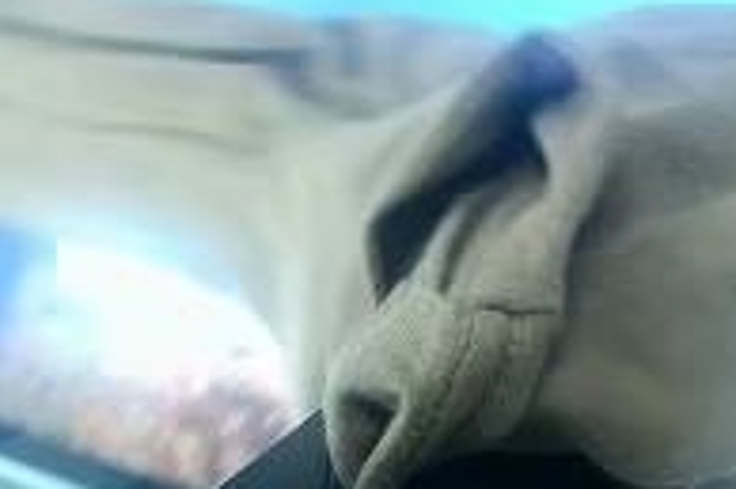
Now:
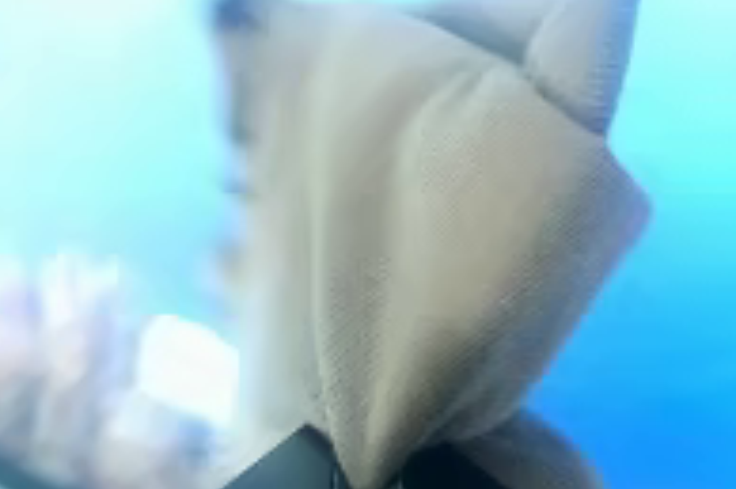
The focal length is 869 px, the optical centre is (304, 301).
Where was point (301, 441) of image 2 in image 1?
on the gripper
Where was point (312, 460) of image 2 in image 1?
on the gripper
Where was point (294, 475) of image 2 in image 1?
on the gripper
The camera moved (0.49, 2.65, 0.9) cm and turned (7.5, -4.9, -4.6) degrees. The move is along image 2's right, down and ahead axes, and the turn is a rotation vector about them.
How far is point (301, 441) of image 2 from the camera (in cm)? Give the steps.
Match in image 1: it moves with the camera, so can't triangulate
Estimated depth ≈ 14.4 cm
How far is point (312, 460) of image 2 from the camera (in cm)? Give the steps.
Match in image 1: it moves with the camera, so can't triangulate
Estimated depth ≈ 13.5 cm
